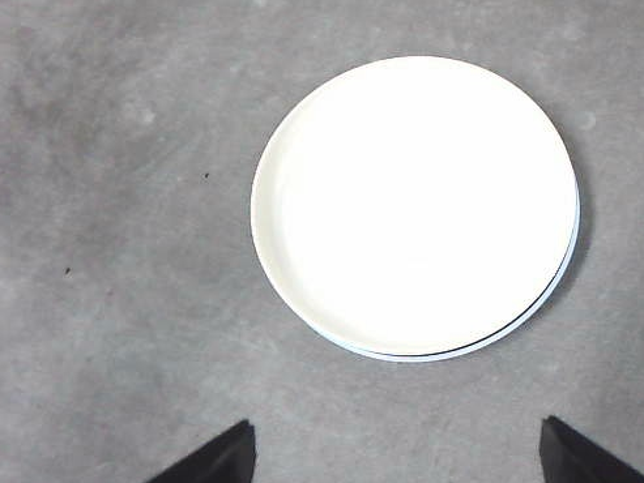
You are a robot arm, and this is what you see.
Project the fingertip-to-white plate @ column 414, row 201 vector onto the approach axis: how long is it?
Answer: ~30 cm.
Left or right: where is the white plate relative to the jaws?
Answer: Right.
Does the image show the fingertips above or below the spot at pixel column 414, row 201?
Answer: Below.
